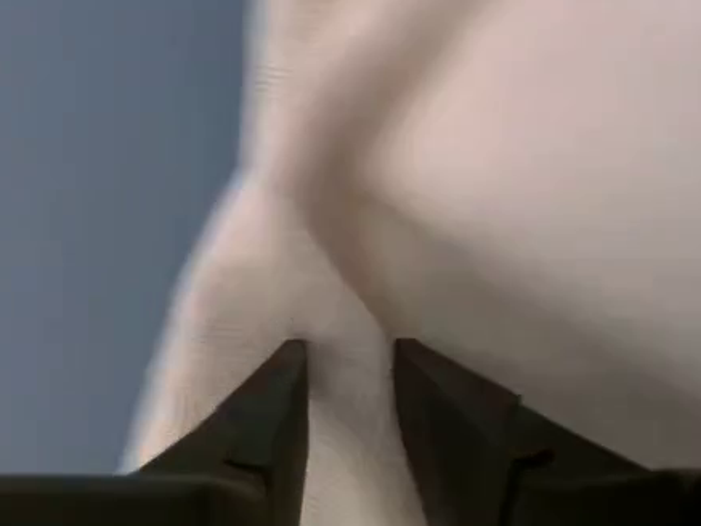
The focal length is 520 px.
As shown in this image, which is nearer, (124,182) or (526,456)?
(526,456)

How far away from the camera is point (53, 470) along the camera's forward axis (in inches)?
6.95

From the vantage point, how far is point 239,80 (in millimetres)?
150

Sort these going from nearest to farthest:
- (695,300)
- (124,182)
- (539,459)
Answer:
(539,459) < (695,300) < (124,182)

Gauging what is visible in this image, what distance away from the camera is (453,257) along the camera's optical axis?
118 mm

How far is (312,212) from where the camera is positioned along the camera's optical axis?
0.123 metres

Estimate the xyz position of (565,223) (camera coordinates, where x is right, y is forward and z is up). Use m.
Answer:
(0.044, 0.112, 0.008)

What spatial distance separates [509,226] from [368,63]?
4.7 cm

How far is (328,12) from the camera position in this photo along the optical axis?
0.119 metres

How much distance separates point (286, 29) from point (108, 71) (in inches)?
3.17

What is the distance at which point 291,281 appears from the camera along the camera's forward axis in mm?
121

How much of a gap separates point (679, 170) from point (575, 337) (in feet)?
0.124

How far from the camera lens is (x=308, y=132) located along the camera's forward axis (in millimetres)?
121

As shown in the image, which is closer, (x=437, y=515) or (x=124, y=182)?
(x=437, y=515)

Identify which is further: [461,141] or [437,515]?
[461,141]

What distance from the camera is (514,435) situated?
66 millimetres

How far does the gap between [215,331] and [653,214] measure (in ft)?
0.318

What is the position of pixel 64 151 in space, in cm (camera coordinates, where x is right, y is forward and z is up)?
(-10.1, 17.5, 4.0)

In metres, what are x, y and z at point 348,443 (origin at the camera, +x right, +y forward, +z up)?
(-0.001, 0.117, -0.041)

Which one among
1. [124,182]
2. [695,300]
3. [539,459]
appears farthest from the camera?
[124,182]

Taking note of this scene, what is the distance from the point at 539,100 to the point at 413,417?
2.83 inches

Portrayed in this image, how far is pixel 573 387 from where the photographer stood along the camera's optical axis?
0.394 ft

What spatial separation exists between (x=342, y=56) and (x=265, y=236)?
1.74 inches
